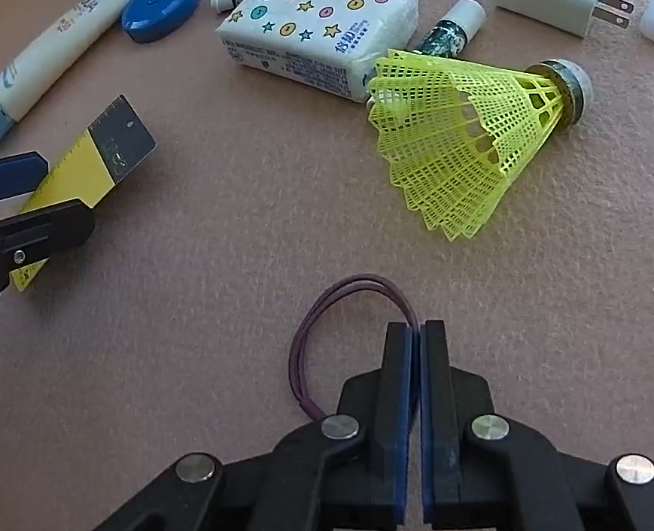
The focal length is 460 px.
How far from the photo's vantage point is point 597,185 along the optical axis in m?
0.146

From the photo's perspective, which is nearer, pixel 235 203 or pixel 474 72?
pixel 474 72

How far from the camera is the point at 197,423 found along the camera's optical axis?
15.6 centimetres

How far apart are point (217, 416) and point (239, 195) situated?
0.278ft

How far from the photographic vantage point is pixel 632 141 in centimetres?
14.7

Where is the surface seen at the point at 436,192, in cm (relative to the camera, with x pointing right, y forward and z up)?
(3.7, 15.1, 2.4)

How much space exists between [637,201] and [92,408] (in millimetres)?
228

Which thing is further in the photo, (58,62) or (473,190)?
(58,62)

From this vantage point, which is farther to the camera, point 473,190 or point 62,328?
point 62,328

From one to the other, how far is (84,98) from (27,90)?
43mm

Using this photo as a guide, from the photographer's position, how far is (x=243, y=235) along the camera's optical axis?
0.175m

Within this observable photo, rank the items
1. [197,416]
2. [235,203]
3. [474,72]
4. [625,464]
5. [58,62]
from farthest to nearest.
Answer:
[58,62], [235,203], [197,416], [474,72], [625,464]

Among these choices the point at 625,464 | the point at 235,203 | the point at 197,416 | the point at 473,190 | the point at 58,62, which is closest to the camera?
the point at 625,464

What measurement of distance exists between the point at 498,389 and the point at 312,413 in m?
0.059

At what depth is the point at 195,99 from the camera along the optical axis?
208mm

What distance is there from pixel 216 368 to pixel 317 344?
39 millimetres

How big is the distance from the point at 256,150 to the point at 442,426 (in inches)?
5.57

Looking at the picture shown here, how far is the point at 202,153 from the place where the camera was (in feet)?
0.639

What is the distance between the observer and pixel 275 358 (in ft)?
0.515

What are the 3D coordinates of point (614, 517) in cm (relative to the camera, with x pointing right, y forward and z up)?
(4.2, 5.5, -4.2)

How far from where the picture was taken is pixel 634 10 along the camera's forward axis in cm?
16.5

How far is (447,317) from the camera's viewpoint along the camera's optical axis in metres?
0.146

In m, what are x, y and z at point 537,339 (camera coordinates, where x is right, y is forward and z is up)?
(0.066, 0.136, -0.025)
